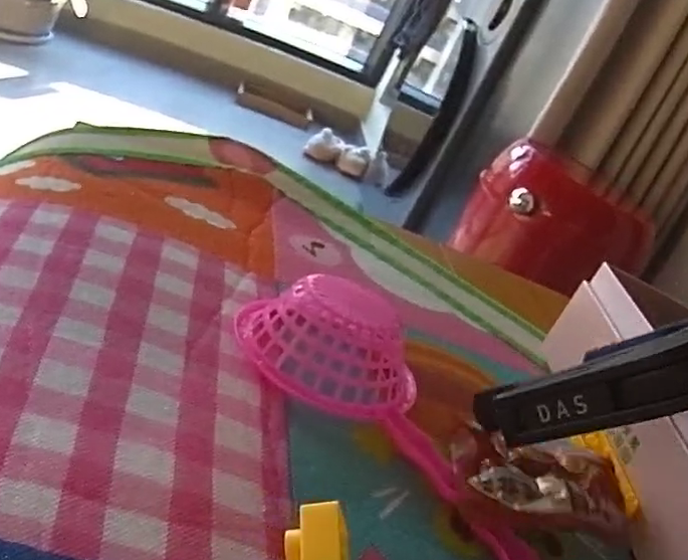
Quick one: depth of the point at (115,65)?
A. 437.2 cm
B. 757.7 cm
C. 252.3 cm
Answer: C
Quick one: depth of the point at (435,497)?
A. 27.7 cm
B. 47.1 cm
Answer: A
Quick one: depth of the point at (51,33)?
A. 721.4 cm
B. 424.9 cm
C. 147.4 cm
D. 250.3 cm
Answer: D
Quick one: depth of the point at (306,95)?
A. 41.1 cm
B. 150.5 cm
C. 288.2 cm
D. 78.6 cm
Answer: C
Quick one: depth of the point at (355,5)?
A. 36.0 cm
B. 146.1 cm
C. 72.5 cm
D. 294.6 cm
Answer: D
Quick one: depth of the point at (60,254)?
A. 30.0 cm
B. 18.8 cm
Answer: A
